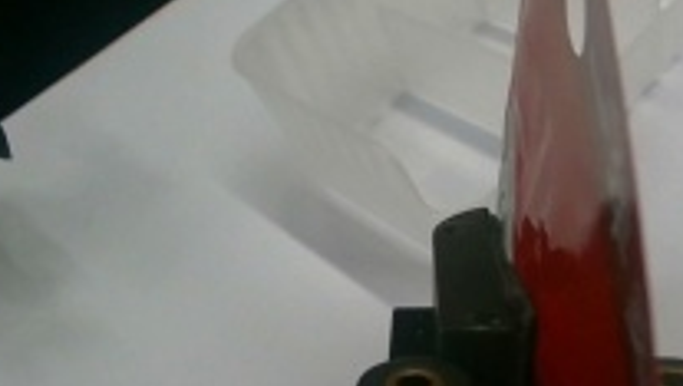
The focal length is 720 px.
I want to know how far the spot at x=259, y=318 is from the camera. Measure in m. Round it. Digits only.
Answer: 0.36
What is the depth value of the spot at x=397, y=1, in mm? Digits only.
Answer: 410
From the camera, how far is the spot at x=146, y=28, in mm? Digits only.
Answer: 583
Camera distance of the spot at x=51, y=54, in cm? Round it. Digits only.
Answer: 81
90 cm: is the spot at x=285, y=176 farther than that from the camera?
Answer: No.
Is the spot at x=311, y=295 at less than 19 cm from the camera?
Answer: No.
